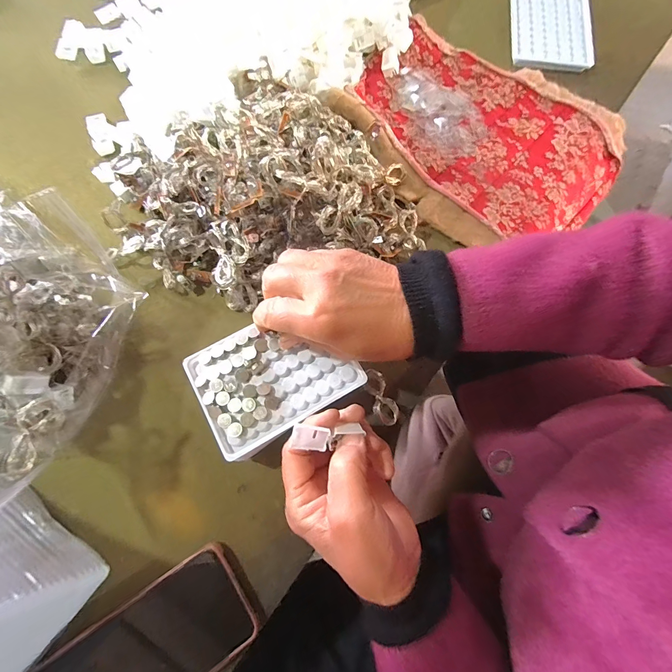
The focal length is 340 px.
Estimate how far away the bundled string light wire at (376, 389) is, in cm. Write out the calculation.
Endpoints: (377, 370), (387, 427)
Actual size ≈ 5.0 cm
Apparent size = √((387 − 377)² + (427 − 370)²) = 58 px
Distance from the camera = focal length × actual size ÷ apparent size = 340 × 5.0 ÷ 58 = 29.3 cm
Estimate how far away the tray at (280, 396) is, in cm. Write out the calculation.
Endpoints: (216, 442), (360, 365)
Actual size ≈ 13.8 cm
Apparent size = √((360 − 216)² + (442 − 365)²) = 163 px
Distance from the camera = focal length × actual size ÷ apparent size = 340 × 13.8 ÷ 163 = 28.8 cm
